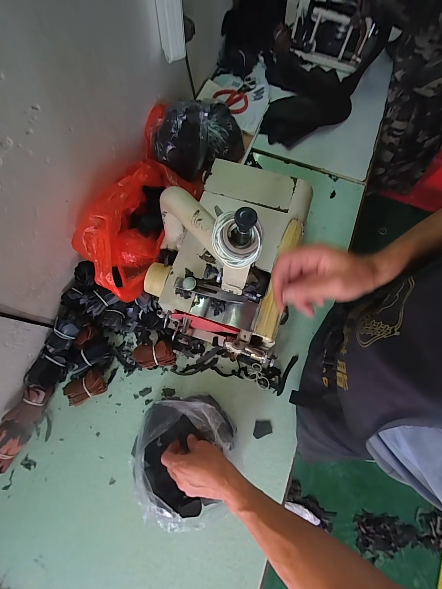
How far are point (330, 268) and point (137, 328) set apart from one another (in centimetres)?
43.1

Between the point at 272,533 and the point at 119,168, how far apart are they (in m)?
0.66

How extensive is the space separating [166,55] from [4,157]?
0.42 meters

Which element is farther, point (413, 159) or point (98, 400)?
point (413, 159)

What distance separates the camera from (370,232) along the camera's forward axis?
5.758 feet

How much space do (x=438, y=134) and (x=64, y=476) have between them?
1.36 meters

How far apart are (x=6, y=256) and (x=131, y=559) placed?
55.7cm

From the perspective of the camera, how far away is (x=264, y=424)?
0.54 metres

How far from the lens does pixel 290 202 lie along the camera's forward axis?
539 mm

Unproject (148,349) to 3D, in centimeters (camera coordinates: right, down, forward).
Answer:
(-15.0, 11.4, 55.2)

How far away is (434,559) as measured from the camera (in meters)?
1.08

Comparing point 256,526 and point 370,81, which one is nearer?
point 256,526

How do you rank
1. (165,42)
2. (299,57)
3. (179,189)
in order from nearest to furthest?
1. (179,189)
2. (165,42)
3. (299,57)

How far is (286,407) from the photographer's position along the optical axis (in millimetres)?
545

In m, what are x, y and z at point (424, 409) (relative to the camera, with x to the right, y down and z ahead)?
(0.168, 0.095, 0.219)

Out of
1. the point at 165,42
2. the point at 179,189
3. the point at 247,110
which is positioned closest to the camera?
the point at 179,189

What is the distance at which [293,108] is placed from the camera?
0.81m

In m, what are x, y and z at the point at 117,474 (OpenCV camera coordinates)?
(-0.199, 0.346, 0.510)

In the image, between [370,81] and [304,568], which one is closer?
[304,568]

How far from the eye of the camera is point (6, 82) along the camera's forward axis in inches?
12.10

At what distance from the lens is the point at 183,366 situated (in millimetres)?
573

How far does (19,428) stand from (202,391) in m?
0.36

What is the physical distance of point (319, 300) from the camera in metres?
0.32
